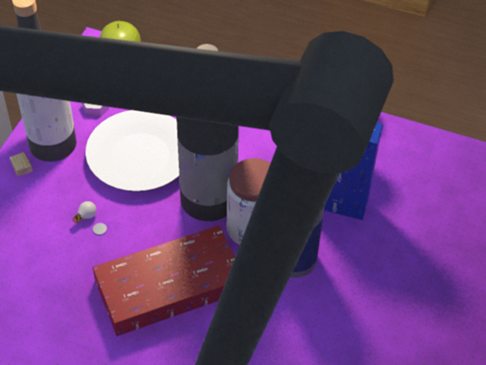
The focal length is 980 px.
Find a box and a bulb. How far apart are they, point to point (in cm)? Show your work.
Box: pixel (164, 280), depth ~ 138.2 cm
Bulb: pixel (85, 211), depth ~ 147.2 cm
Offset in the image plane ~ 15.6 cm
Depth offset = 147.2 - 138.2 = 9.0 cm
Straight-line distance = sqrt(offset in the image plane**2 + depth offset**2) = sqrt(15.6**2 + 9.0**2) = 18.0 cm
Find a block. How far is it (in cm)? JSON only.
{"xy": [21, 164], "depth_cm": 153.3}
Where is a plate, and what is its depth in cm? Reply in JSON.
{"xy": [134, 150], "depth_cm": 157.1}
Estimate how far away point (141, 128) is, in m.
1.597
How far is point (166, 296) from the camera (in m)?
1.365
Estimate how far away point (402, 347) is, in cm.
136.4
